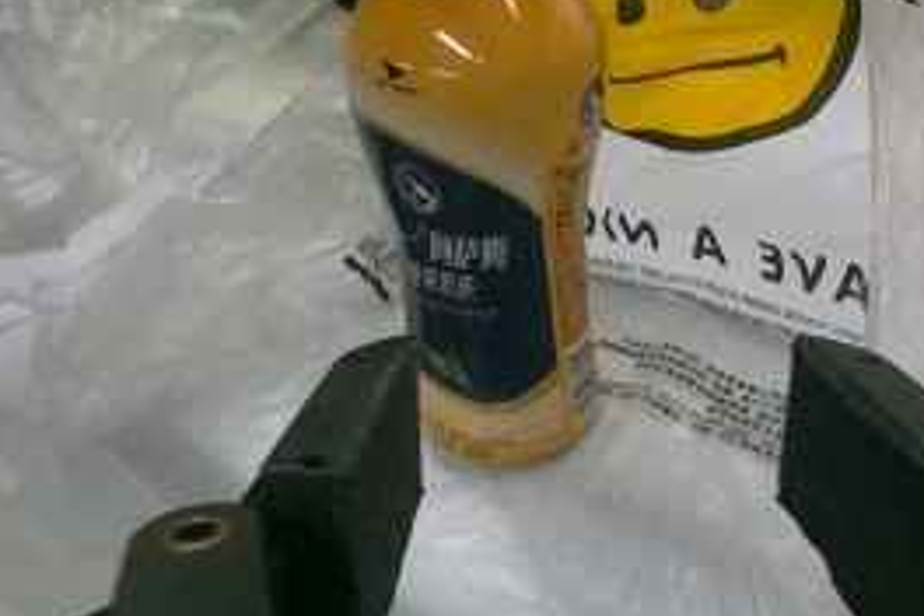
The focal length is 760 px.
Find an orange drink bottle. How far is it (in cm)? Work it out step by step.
Pixel: (488, 204)
Edges: (381, 198), (584, 205)
Size in the image = √((584 − 381)² + (205 − 198)²) = 203 px
True size ≈ 4.9 cm
Distance = focal length × true size / size in the image = 760 × 4.9 / 203 = 18.3 cm
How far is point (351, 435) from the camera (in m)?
0.08
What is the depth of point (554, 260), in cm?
19.3
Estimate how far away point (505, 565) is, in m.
0.21
